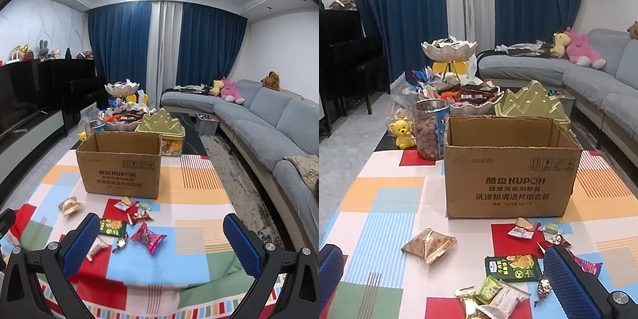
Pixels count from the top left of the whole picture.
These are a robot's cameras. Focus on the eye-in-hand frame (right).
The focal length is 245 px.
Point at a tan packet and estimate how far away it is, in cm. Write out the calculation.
Pixel: (430, 245)
Opposite edges: (418, 233), (440, 257)
Size in the image = √((440 − 418)² + (257 − 233)²) = 33 px
True size ≈ 5.2 cm
Distance from the camera = focal length × true size ÷ size in the image = 245 × 5.2 ÷ 33 = 38.6 cm
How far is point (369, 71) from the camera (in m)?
2.109
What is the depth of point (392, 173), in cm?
60.1
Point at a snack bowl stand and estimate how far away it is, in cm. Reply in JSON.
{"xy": [449, 52], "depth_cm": 71.7}
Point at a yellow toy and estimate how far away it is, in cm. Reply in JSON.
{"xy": [403, 133], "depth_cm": 68.4}
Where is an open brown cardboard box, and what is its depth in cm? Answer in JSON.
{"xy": [512, 169], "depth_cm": 38.1}
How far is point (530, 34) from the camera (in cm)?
242.6
